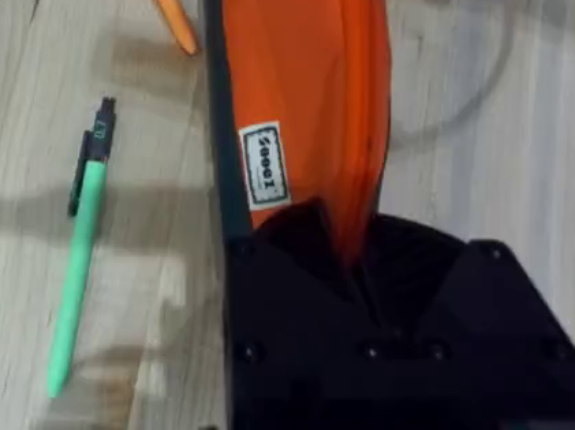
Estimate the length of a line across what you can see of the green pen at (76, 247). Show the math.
Physical span: about 14.5 cm
Edge pixels: (50, 396), (103, 100)
Span in the image = sqrt((103 - 50)^2 + (396 - 100)^2) = 301 px
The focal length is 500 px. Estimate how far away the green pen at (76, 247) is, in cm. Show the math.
Depth = focal length * physical span / span in the image = 500 * 14.5 / 301 = 24.1 cm
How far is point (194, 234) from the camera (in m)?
0.255
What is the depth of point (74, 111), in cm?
25.7
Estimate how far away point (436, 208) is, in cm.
27.1
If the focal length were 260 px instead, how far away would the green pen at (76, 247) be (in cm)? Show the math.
Depth = focal length * physical span / span in the image = 260 * 14.5 / 301 = 12.5 cm
